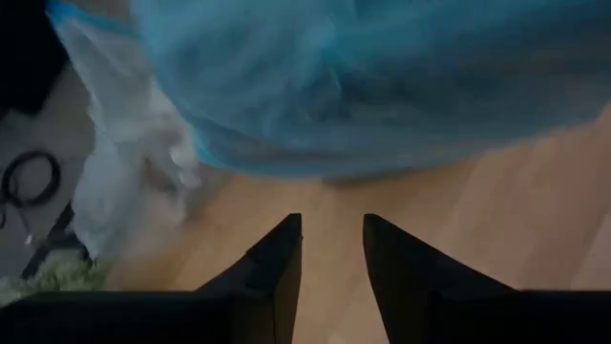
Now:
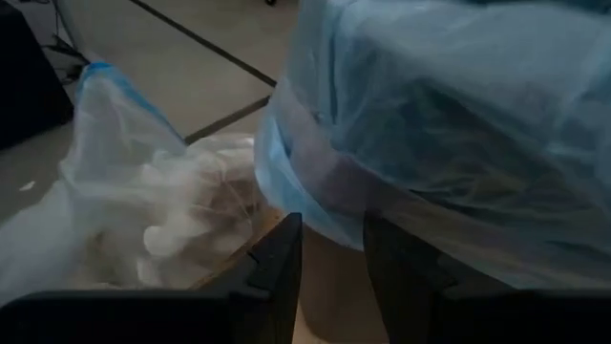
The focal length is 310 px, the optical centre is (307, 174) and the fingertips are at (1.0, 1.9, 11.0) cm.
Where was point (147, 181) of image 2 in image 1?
[155, 107]
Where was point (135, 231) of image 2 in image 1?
[164, 152]
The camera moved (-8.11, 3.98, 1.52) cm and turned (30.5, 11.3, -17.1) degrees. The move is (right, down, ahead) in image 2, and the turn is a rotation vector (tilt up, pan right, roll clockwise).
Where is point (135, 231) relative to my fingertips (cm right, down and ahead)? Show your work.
Same point in image 1: (164, 152)
Lens distortion: small
With the camera's turn undone = (164, 152) rotated by (-30.5, -11.3, 17.1) degrees = (55, 270)
Shift in x = 55 - 135 = -80 px
Pixels from centre = 55 - 307 = -252 px
Depth = (focal length × move right - pixels from centre × move ahead) / shift = (310 × (-8.11) - (-252) × 1.52) / (-80) = (-2514.1 - (-383.04)) / (-80) = -2131.06 / (-80) = 26.6 cm
Right of the camera ≈ -15.0 cm
Down from the camera ≈ 4.9 cm
From the fingertips = (right, down, depth) - fingertips = (-15.0, 4.9, 26.6) - (1.0, 1.9, 11.0) = (-16.0, 3.0, 15.6) cm
Between the fingers? no
